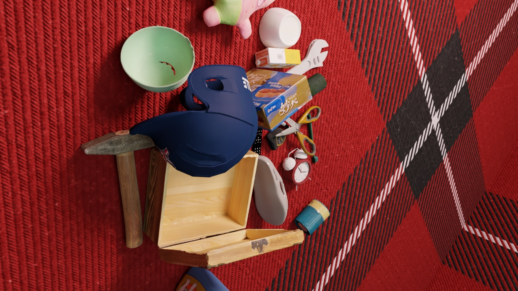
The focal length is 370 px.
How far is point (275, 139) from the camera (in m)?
1.12
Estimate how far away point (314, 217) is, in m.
1.30
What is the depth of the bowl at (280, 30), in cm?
101.5
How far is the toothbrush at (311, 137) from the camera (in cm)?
126.1
